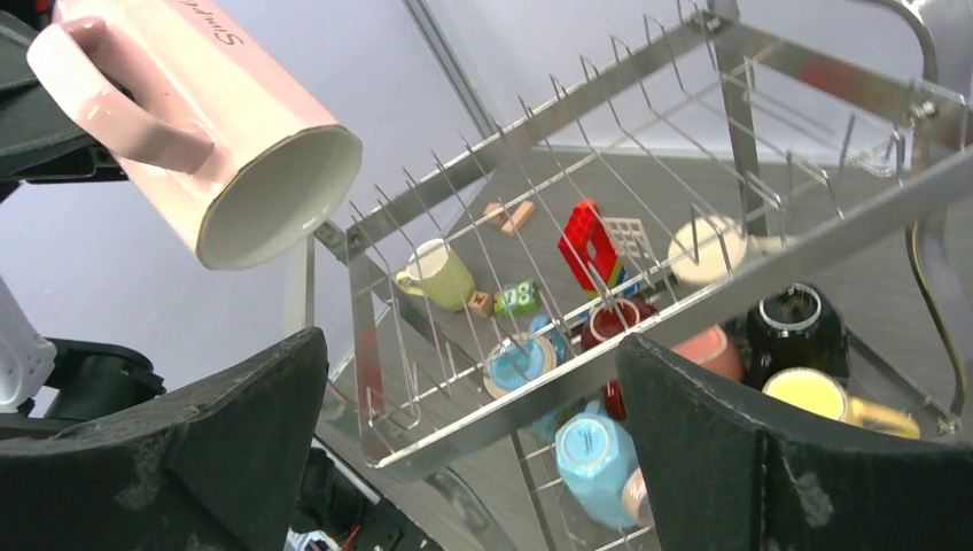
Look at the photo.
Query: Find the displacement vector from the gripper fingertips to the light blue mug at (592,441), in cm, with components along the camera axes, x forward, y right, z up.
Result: 29.5, 10.4, -12.5
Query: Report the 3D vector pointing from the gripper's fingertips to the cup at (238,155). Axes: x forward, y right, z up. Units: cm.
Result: 1.6, -7.8, 6.0
